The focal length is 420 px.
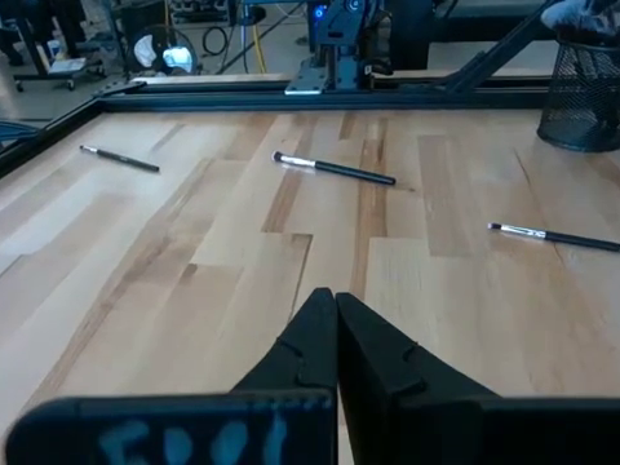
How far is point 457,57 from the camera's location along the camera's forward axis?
2.723ft

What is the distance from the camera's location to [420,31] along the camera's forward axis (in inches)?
31.53

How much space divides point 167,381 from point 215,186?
21.9 centimetres

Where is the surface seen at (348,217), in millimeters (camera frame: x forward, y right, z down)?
(349, 31, -12)

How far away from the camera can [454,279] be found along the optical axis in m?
0.281

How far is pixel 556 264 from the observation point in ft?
0.943

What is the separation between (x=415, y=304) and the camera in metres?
0.265

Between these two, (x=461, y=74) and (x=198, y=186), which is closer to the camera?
(x=198, y=186)

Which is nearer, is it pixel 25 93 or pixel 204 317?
pixel 204 317

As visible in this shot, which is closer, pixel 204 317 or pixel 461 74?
pixel 204 317

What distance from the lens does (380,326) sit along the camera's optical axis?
8.4cm

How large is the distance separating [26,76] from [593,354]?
15.474 ft

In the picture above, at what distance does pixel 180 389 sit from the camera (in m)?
0.223

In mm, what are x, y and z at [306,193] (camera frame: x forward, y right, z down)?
(385, -3, -36)

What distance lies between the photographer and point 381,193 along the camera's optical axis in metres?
0.377

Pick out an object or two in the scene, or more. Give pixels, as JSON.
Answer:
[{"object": "black mesh cup", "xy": [601, 84]}]

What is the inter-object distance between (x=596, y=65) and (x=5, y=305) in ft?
1.701

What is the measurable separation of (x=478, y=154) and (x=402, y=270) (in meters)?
0.202
